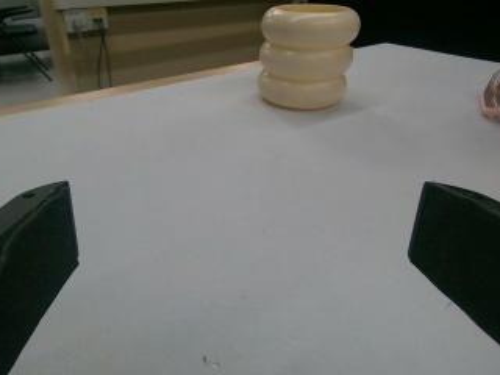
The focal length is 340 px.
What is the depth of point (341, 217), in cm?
22.4
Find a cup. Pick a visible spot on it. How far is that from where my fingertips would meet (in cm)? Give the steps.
Where the fingertips would meet: pixel (236, 193), depth: about 11.2 cm
Cup: pixel (308, 55), depth: about 34.8 cm
Ahead = object depth - fingertip depth = 34.8 - 11.2 = 23.6 cm
Right of the fingertips: about 9.5 cm
Down from the fingertips: about -13.8 cm
Total distance = sqrt(ahead^2 + right^2 + down^2) = sqrt(23.6^2 + 9.5^2 + (-13.8)^2) = 28.9 cm
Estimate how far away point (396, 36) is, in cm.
86.9
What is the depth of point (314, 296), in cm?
17.2
